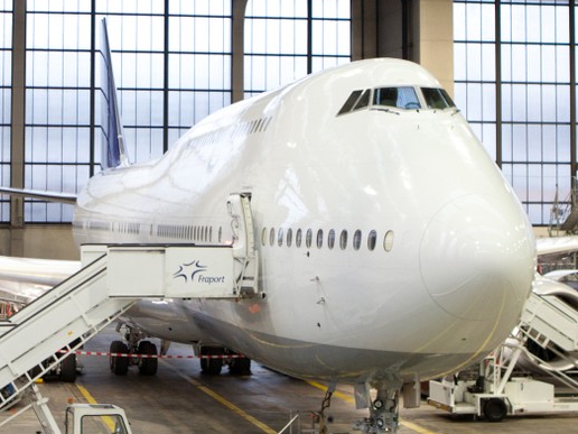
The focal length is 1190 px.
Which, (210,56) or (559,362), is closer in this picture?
(559,362)

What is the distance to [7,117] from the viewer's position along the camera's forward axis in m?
44.6

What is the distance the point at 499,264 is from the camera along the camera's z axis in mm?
11466

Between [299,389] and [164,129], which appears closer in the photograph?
[299,389]

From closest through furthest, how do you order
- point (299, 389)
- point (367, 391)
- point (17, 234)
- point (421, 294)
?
point (421, 294)
point (367, 391)
point (299, 389)
point (17, 234)

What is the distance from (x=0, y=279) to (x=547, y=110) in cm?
3014

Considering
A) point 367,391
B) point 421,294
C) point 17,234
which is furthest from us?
point 17,234

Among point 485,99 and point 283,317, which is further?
point 485,99

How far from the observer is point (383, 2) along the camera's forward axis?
156ft

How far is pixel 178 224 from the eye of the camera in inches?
754

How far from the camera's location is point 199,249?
13859 mm

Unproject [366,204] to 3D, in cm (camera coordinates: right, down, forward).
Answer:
(79, -13, 1243)

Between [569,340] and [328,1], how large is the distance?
29.5 metres

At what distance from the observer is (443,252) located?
11.5 m

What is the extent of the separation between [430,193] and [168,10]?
116ft

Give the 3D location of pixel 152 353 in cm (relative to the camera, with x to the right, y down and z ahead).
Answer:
(-322, 325, 2821)

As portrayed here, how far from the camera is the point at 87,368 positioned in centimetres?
2948

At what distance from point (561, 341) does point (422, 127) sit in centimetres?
849

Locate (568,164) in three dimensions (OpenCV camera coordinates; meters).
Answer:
(10.69, -2.05, 47.91)

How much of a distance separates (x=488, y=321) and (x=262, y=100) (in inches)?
253

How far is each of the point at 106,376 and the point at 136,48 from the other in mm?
20768

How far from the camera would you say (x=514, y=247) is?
1167 centimetres

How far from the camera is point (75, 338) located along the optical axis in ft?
44.3
